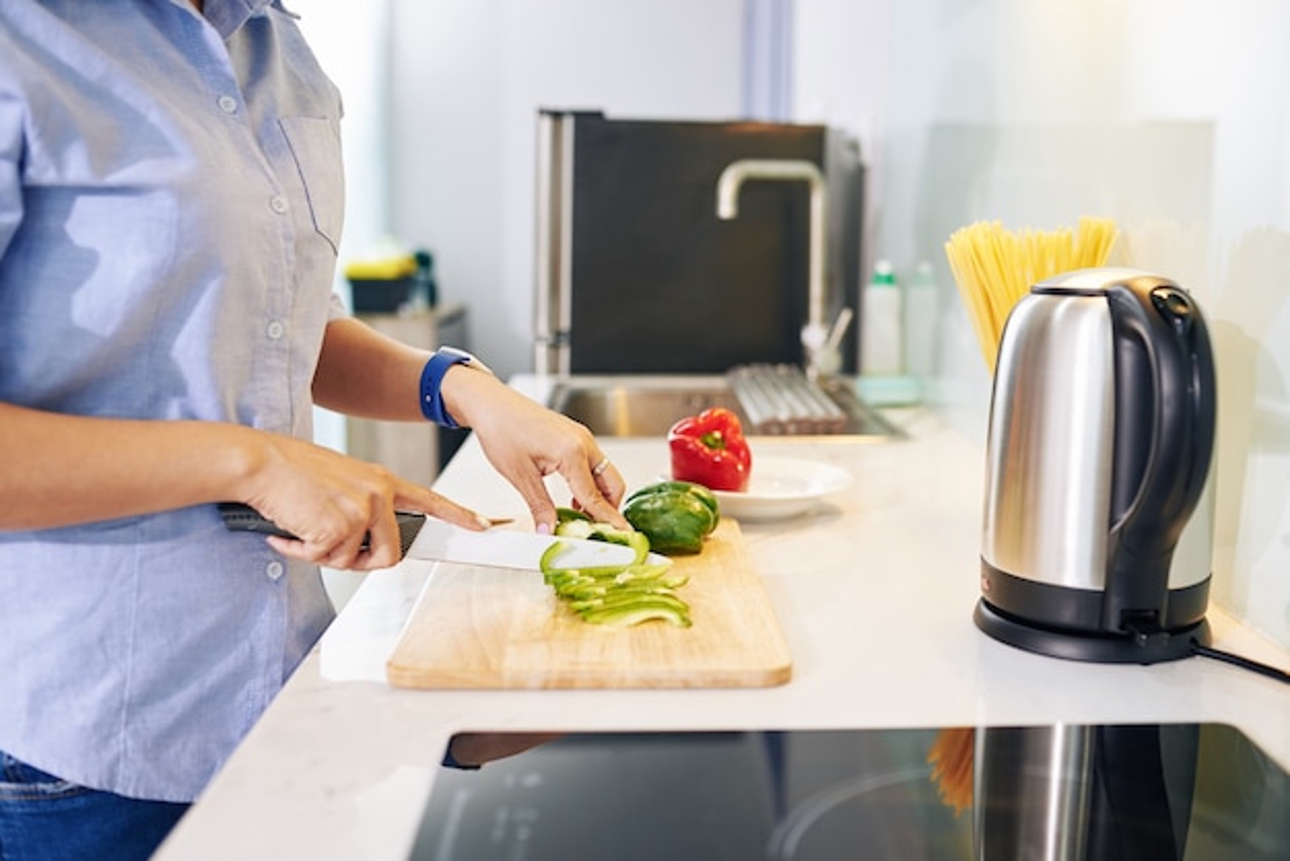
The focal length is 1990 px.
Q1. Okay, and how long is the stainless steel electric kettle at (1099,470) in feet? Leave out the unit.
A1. 0.9

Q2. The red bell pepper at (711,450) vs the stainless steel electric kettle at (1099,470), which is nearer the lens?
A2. stainless steel electric kettle

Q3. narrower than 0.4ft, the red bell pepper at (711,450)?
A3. yep

